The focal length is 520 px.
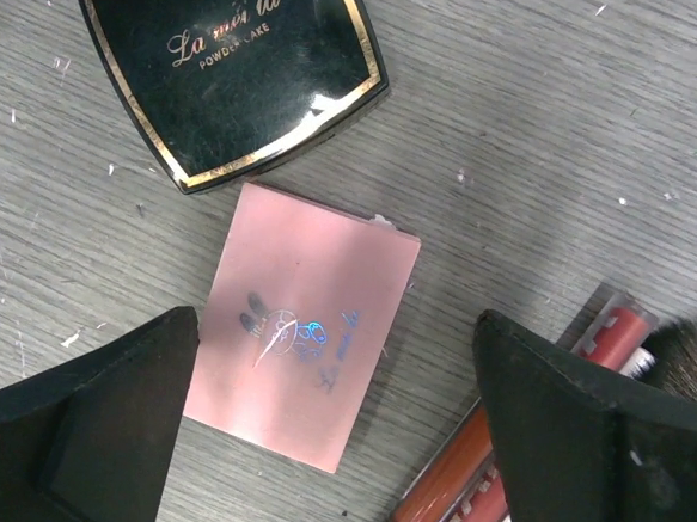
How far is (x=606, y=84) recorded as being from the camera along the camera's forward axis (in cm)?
13.9

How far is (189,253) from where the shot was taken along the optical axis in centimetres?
15.7

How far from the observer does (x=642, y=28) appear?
136mm

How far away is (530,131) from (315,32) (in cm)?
6.4

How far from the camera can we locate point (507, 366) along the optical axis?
12.1 centimetres

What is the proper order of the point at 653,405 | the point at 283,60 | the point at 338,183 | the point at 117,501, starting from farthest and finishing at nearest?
the point at 338,183 → the point at 283,60 → the point at 117,501 → the point at 653,405

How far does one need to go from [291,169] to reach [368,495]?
0.10 meters

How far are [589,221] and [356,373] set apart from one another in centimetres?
7.8

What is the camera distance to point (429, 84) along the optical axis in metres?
0.14

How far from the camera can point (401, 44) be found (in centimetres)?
14.2

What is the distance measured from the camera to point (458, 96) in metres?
0.14

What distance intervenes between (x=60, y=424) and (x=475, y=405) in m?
0.11

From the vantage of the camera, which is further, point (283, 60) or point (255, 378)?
point (255, 378)

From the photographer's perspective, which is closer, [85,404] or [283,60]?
[85,404]

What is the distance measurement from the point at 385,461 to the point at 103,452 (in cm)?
9.4

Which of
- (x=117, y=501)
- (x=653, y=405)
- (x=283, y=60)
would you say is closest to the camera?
(x=653, y=405)

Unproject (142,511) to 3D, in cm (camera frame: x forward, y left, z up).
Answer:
(11.0, 4.4, -5.4)

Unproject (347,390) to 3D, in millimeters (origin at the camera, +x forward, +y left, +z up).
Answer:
(149, 0, -37)

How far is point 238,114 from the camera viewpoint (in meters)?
0.13

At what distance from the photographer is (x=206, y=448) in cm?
16.7

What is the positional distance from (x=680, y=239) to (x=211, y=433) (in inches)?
5.96

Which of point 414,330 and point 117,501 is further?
point 414,330

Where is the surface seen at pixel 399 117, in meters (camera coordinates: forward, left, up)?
(0.145, -0.014, 0.040)
